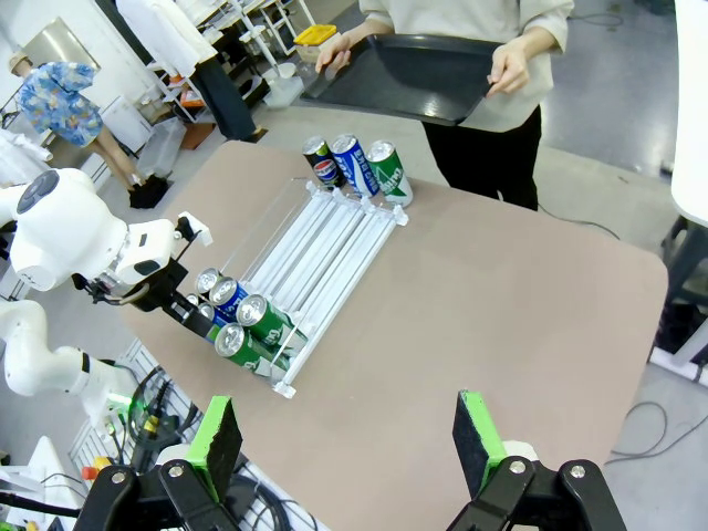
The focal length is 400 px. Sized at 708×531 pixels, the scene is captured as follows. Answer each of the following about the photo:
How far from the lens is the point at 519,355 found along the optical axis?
53.2 cm

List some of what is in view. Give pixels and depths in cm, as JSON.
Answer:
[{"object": "dark tray", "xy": [409, 66], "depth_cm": 75.2}]

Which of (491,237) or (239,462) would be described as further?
(239,462)

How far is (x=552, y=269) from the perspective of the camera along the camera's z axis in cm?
57.4

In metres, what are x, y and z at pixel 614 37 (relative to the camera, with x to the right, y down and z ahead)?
(1.820, -1.674, 2.043)

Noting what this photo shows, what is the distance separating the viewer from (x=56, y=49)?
268.1 centimetres

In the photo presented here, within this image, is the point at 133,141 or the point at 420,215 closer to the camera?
the point at 420,215

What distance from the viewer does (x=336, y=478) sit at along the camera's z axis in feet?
1.760

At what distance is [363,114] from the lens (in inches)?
96.45

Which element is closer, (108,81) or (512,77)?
(512,77)

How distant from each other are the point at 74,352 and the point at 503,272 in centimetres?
97.4

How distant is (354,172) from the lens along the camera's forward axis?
2.399ft

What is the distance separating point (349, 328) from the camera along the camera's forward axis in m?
0.659

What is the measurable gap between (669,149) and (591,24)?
4.612ft

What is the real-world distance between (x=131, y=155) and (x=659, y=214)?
434.5cm

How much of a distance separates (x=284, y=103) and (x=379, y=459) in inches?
114.89

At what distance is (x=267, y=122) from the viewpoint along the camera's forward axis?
9.420 feet

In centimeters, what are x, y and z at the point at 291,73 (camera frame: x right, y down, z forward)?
(-51.3, -163.6, 295.8)
